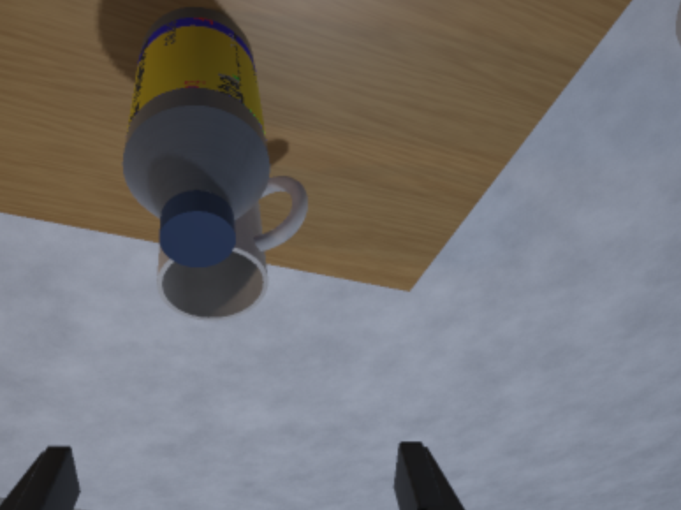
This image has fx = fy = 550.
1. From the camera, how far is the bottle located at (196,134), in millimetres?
Roughly 222 millimetres
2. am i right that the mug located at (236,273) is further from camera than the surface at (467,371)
No
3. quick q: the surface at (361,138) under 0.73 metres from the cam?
Yes
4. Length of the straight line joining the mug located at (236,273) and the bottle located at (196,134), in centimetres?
Roughly 16.3 centimetres
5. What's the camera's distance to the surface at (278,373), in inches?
Roughly 21.9 inches
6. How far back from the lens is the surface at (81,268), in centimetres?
Roughly 41.1 centimetres
